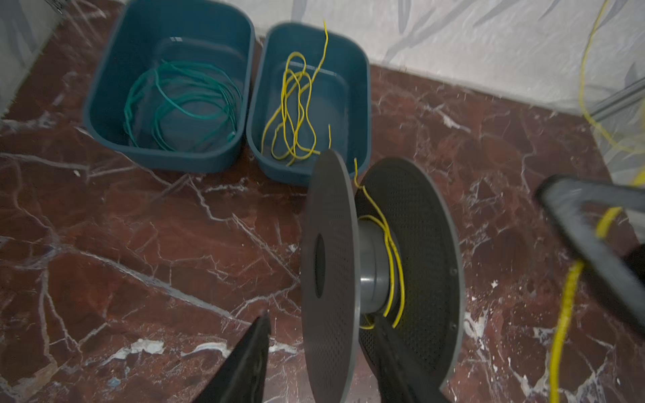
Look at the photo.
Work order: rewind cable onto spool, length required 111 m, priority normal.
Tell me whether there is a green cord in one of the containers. Yes, a green cord lies coiled in one of the containers.
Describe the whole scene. A dark reel with yellow cord around its hub stands on a reddish-brown marbled surface, with dark gripper fingers at the bottom edge. Behind it are two blue bins, one holding green cord and the other yellow cord. Another dark object and more yellow cord are visible at the right.
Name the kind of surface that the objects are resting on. A reddish-brown, marble-patterned surface
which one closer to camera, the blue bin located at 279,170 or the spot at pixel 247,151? blue bin located at 279,170
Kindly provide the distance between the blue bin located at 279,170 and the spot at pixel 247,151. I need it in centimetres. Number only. 9.1
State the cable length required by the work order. The work order requires 111 m of cable.
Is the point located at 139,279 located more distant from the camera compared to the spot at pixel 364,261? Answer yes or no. yes
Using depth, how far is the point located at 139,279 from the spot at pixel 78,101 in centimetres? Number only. 24.7
